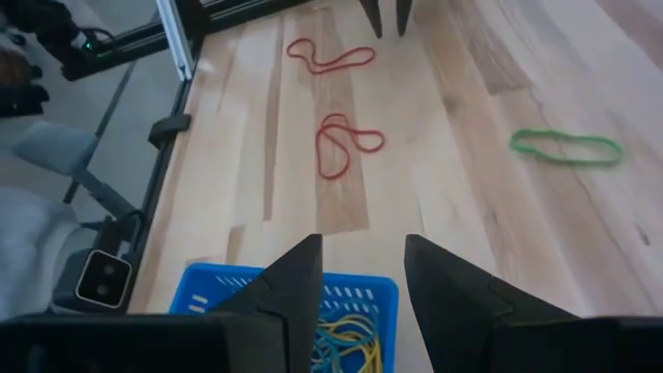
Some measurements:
(1) Camera distance of the surface at [84, 303] (m)? Number only.
Solution: 0.273
(2) Give the 3D distance separating the surface at [84, 303] and the surface at [299, 124]. [m] Number only.
Solution: 0.255
(3) Of the two, the surface at [196, 352] and the surface at [375, 18], which is closest to the camera?
Solution: surface at [196, 352]
(4) Taking 0.5 metres as the threshold, is the surface at [299, 124] beyond it from the camera? (Y/N)
Solution: N
